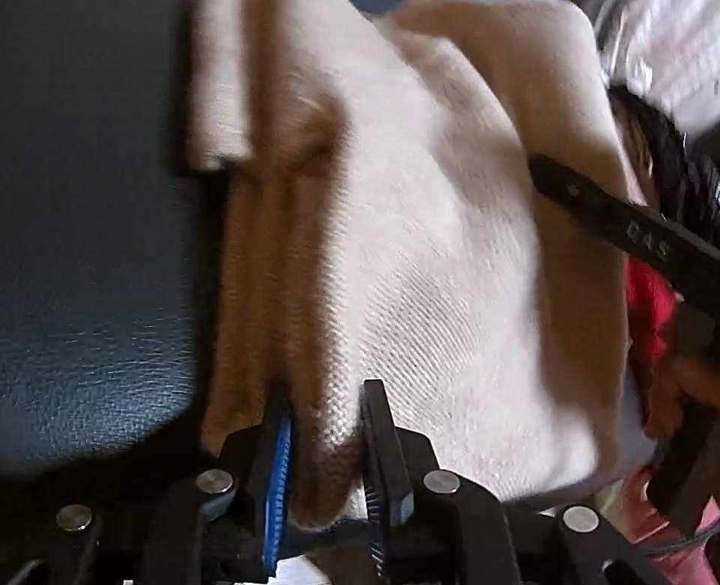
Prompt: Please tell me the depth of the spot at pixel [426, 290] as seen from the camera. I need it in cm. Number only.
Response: 14.8

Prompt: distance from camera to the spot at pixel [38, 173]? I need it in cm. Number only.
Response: 12.6

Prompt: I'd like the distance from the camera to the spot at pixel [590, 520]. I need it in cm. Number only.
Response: 6.7

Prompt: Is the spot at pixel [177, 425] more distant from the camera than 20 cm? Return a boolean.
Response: false

